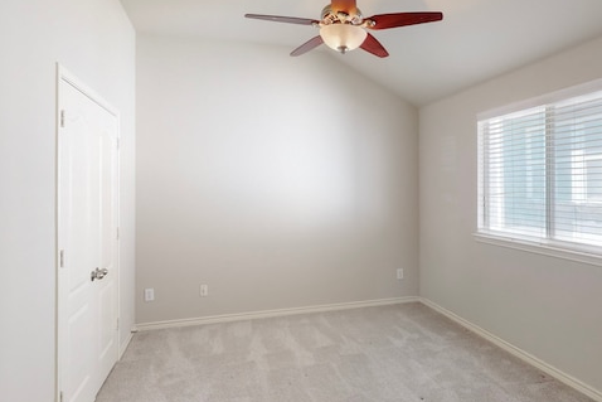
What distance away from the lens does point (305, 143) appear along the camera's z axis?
4.25m

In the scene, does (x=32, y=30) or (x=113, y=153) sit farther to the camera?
(x=113, y=153)

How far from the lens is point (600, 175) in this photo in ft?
8.14

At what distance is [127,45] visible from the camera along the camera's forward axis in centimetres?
346

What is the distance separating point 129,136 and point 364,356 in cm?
287

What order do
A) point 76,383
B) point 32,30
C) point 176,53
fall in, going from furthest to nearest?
1. point 176,53
2. point 76,383
3. point 32,30

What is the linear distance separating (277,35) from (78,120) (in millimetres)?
2209

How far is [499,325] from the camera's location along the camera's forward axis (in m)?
3.39

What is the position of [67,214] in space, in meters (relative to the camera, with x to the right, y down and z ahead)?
(-1.28, 0.07, 2.16)

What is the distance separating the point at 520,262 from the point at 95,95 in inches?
137

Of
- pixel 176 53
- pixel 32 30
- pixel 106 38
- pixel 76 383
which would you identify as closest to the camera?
pixel 32 30

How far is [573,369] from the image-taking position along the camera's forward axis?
2.68m

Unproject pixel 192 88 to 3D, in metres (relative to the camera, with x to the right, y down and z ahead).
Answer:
(-1.13, -1.17, 3.92)

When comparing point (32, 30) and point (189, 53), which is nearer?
point (32, 30)

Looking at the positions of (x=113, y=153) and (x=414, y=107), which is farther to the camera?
(x=414, y=107)

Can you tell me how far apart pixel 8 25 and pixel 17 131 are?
0.41 meters

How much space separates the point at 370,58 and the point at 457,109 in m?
1.06

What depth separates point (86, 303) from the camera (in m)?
2.52

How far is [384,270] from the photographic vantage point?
457 centimetres

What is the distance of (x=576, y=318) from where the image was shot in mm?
2644

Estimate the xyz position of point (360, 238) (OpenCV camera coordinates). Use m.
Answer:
(0.72, 0.44, 4.48)

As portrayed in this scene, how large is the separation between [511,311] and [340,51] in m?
2.65

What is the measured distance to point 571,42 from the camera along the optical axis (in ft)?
8.15
